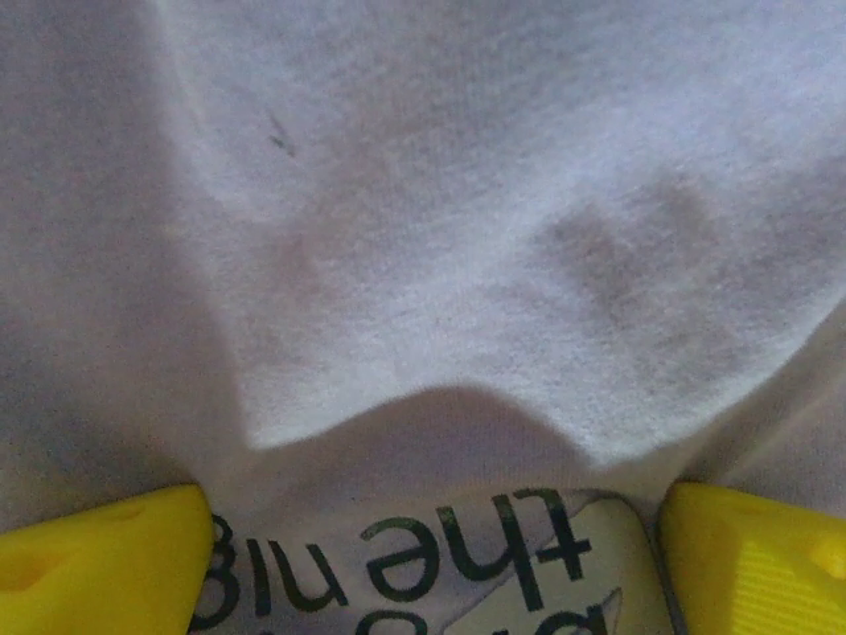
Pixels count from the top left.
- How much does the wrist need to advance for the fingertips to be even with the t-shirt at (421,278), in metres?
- 0.006 m
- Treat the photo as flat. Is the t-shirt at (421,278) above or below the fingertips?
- above
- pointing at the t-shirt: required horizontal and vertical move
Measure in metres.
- 0.002 m to the left; 0.042 m up
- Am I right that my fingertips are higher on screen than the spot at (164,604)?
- yes
